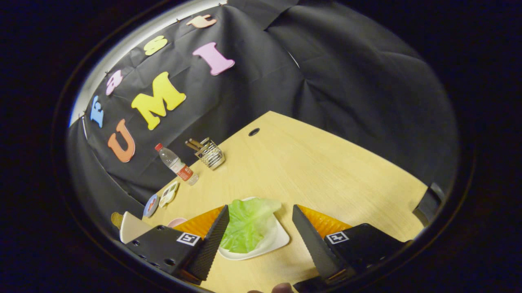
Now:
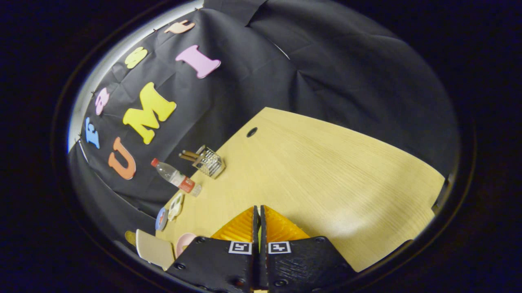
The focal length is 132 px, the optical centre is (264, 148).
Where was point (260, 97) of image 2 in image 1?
[266, 101]
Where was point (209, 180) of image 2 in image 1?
[208, 170]
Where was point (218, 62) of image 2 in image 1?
[232, 61]
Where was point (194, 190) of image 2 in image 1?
[191, 179]
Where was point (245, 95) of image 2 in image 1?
[252, 97]
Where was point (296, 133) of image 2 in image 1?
[295, 137]
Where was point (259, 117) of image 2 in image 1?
[262, 119]
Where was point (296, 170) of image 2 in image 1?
[290, 167]
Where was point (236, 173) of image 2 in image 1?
[234, 167]
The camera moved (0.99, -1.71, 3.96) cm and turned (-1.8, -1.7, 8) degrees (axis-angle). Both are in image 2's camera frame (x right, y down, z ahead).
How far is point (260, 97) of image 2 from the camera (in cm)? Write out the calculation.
In image 1: (266, 101)
Lens distortion: too large to triangulate
Depth by eye: about 74.3 cm
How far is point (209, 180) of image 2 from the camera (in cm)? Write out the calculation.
In image 1: (208, 170)
Lens distortion: too large to triangulate
Depth by eye: about 46.9 cm
